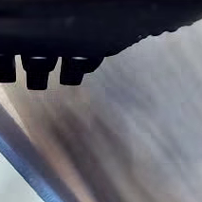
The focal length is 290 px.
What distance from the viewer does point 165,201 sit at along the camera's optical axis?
0.835 feet

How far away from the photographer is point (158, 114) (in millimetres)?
217

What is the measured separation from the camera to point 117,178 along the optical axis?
0.293m

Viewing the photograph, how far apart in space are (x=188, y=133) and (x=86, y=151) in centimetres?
13.3

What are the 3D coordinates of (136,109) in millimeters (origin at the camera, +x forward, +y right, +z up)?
(230, 26, -7)

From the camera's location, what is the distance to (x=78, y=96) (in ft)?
0.908

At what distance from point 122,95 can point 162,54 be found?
0.054m

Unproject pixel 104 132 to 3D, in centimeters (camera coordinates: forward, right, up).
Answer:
(27.2, 0.3, -2.9)

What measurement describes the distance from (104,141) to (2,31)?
0.225m

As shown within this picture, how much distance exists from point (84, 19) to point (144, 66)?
14.3cm

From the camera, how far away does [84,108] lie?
28.0 cm

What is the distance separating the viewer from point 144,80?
0.689 feet

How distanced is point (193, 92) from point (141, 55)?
4.0cm

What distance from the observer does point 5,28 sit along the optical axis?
0.061 metres

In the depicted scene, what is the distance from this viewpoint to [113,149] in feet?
0.898

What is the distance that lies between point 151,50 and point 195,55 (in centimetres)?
3.0

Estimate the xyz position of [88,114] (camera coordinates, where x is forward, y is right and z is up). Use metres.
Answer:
(0.278, -0.012, -0.013)

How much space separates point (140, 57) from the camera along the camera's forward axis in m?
0.203
